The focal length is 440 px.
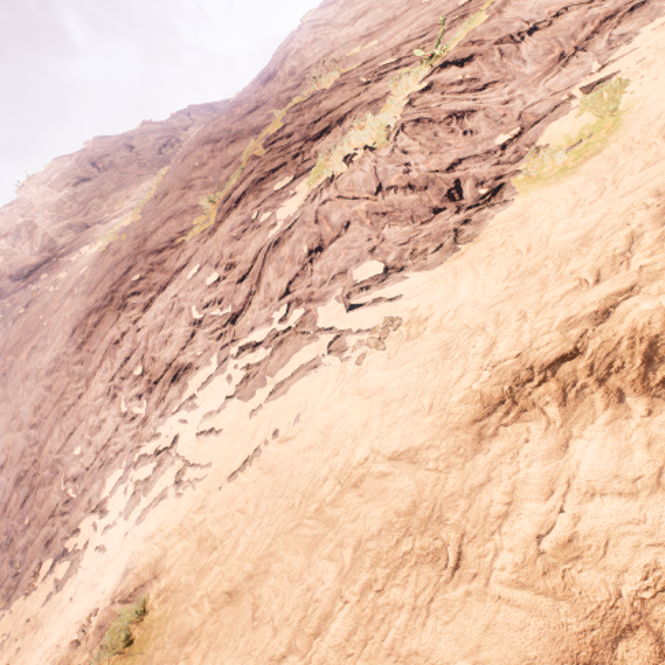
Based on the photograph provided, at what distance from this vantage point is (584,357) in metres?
2.32

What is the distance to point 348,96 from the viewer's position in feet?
33.2

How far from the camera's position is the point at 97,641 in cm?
497

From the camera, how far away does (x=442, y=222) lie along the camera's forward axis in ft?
19.0

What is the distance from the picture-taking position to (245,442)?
17.6ft

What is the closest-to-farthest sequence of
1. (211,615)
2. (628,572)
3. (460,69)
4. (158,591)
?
(628,572) < (211,615) < (158,591) < (460,69)

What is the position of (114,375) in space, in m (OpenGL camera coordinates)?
(-5.67, -1.09, -11.31)

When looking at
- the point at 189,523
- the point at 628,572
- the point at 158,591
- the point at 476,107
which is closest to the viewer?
the point at 628,572

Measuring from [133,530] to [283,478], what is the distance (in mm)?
3605

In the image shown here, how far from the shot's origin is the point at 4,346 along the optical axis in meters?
19.2

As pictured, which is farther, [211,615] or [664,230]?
[211,615]

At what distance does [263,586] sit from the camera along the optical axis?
3070mm

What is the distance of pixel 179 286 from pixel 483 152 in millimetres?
7449

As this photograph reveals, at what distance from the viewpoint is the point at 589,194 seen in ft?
13.3

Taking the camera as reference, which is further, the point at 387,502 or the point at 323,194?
the point at 323,194

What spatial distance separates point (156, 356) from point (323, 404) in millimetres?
6513

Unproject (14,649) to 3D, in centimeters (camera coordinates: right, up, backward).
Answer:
(-568, -562, -796)

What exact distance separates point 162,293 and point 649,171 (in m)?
10.3

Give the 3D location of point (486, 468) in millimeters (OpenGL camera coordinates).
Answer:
(763, -671, -2229)

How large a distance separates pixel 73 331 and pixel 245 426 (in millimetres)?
11754

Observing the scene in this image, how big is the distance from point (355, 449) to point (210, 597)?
5.47 feet

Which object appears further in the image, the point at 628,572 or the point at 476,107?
the point at 476,107

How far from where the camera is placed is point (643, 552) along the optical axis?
1358 millimetres
